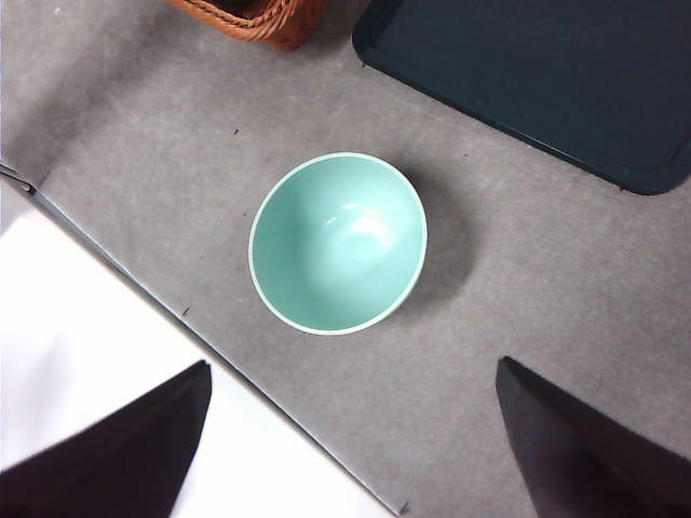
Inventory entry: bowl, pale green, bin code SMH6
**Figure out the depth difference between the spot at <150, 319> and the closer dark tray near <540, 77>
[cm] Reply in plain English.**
Something like 5.6 cm.

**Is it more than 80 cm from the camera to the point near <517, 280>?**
No

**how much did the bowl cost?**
Can't tell from a photo.

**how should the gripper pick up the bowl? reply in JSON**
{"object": "bowl", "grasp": "pinch the rim with one finger inside and one outside", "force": "gentle", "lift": "slow, keep it level"}

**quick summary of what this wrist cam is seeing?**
Looking down at a grey surface with a pale green bowl in the middle, part of a dark tray at upper right, part of an orange-brown woven basket at the top, and two dark gripper fingers at the bottom.

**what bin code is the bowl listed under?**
SMH6

